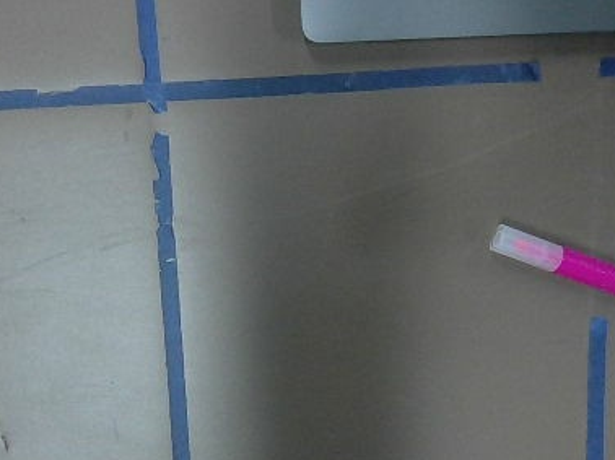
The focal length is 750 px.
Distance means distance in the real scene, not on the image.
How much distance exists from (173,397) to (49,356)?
0.07m

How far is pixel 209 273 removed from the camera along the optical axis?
16.55 inches

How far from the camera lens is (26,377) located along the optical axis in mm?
422

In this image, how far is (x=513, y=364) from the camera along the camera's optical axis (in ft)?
1.44

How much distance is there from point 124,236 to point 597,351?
0.28 meters

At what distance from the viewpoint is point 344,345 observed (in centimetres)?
43.1

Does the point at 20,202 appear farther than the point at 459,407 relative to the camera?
No

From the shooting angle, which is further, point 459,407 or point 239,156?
point 459,407

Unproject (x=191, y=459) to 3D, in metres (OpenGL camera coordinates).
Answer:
(-0.068, -0.135, -0.434)

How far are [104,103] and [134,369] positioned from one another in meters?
0.15

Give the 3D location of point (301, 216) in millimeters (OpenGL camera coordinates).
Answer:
(-3, 7, -419)

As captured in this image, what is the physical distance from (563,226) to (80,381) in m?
0.29

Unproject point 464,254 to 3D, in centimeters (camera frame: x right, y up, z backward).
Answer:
(8.7, -1.4, -42.8)

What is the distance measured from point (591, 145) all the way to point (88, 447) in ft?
1.08

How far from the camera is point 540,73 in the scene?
0.42 m

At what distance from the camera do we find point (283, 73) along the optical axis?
1.338 ft

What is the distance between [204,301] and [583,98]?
0.23 m

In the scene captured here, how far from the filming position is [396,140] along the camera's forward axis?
417 mm

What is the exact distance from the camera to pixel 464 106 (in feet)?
1.37

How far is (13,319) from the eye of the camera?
16.41 inches
